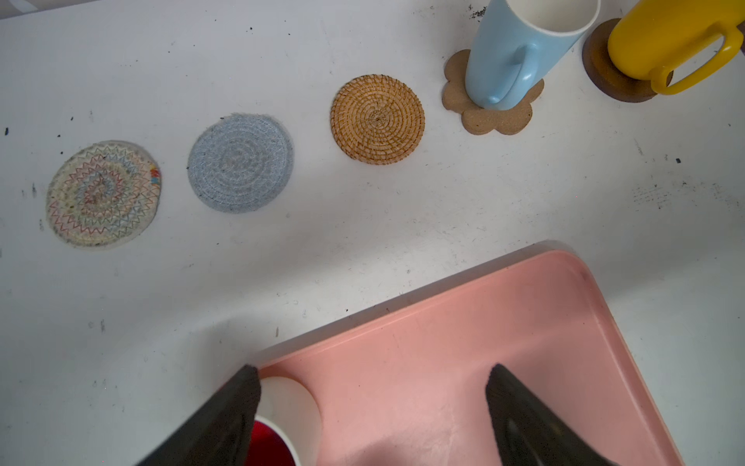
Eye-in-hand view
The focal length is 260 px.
If y grows downward from the top of the photo, does the light blue cup have a smaller y than the wooden disc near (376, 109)? Answer: yes
Starting at the light blue cup in the picture, which direction, right or left, leads horizontally to the wooden disc? Answer: left
If the yellow mug were pushed directly away from the centre of the photo, which way would it move in the image, left or right? Answer: right
Of two statements, 'the light blue cup is left of the centre' and 'the light blue cup is right of the centre', which is false, the second or the first? Answer: the first
If objects in the photo were listed from top to bottom, which of the light blue cup or the wooden disc would come earlier? Answer: the light blue cup
Reading the photo left to right like a line of English text, do you come to the grey-blue coaster near (239, 169) before or after the photo's centre? Answer: before
